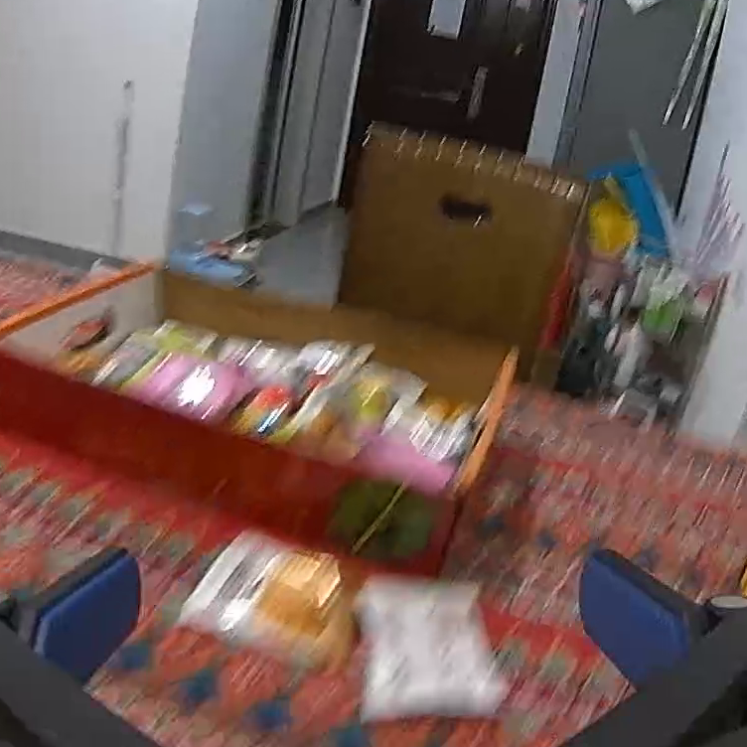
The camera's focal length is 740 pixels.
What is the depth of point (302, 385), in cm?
52.8
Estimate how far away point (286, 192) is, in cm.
418.0
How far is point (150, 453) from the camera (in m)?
0.432
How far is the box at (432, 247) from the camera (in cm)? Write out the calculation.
Actual size ≈ 39.3 cm
Opposite edges: (350, 229), (574, 278)
Apparent size = √((574 − 350)² + (278 − 229)²) = 229 px
Distance from the camera = focal length × actual size / apparent size = 740 × 39.3 / 229 = 127.0 cm
